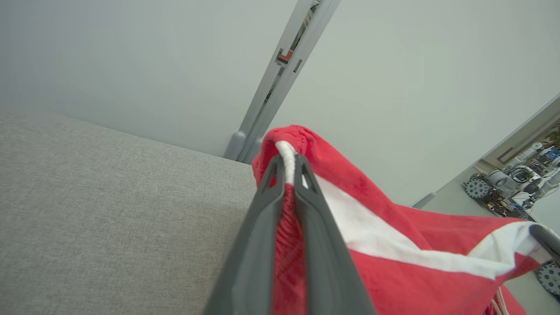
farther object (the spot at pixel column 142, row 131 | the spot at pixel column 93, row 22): The spot at pixel column 142, row 131.
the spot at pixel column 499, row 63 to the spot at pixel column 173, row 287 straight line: 94 centimeters.
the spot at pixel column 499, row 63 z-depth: 61 centimeters.
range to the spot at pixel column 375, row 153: 78 centimeters.
